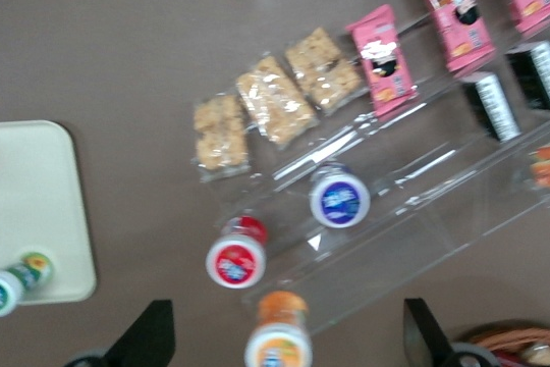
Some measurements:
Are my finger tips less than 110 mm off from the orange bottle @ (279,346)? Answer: No
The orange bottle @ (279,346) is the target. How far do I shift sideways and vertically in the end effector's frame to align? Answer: 26 mm to the left; 134 mm down
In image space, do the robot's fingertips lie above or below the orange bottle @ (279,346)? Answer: Above
